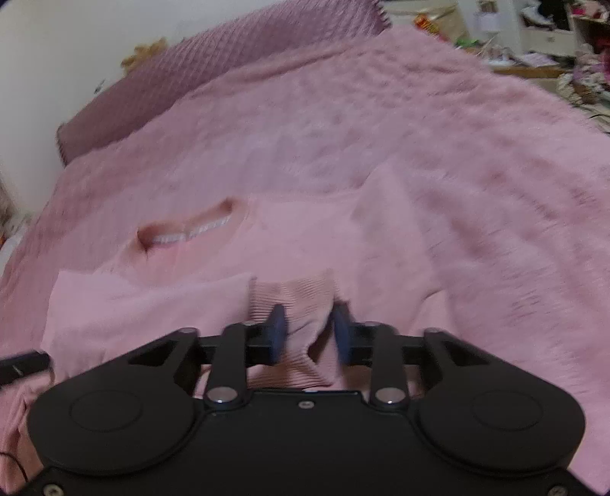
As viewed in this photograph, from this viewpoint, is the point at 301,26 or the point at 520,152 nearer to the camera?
the point at 520,152

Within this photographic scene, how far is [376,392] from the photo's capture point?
60 mm

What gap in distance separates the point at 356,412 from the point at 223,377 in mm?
35

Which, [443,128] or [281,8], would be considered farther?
[281,8]

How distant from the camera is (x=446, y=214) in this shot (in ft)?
0.733

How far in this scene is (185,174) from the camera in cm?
57.1

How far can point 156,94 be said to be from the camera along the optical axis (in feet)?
3.446

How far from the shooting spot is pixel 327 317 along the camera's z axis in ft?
0.476

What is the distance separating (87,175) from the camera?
0.796 metres

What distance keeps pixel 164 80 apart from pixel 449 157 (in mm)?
1321

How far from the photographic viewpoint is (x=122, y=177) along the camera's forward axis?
2.515 ft

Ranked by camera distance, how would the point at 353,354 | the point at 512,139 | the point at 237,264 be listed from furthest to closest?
the point at 512,139
the point at 237,264
the point at 353,354

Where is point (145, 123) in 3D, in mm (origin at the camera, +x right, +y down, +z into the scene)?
(-784, -616, 1089)

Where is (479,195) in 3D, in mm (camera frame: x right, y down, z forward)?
(161, -53, 230)

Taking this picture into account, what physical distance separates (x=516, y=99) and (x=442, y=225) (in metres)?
0.354

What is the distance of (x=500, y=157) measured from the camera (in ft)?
0.872

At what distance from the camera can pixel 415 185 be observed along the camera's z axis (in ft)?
0.885

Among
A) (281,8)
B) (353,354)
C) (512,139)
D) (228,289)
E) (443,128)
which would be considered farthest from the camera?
(281,8)

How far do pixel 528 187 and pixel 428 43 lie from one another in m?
0.765

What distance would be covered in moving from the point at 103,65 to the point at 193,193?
1.521m

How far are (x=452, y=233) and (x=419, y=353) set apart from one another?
0.487ft

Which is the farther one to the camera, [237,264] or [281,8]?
[281,8]

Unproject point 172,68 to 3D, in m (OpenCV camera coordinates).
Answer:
(-0.649, -0.866, 1.013)
